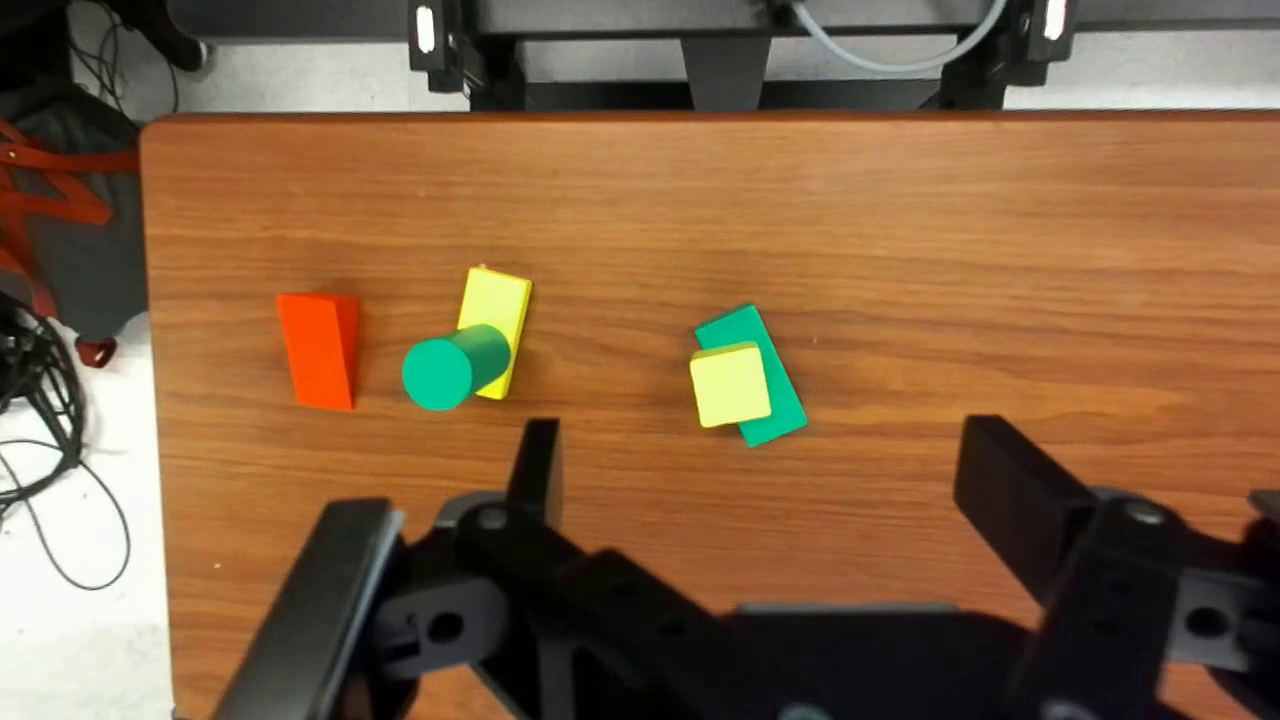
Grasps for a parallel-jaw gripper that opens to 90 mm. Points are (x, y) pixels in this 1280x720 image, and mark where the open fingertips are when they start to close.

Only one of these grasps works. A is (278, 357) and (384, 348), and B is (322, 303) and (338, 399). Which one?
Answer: A

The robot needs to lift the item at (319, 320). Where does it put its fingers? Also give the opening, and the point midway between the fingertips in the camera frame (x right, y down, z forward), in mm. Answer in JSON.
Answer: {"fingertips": [[263, 342], [399, 346]], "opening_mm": 76, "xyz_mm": [-161, -9, 383]}

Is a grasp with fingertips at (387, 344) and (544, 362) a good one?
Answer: Yes

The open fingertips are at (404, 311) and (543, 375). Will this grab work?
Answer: Yes

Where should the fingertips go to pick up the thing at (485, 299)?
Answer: [[416, 330], [521, 352]]

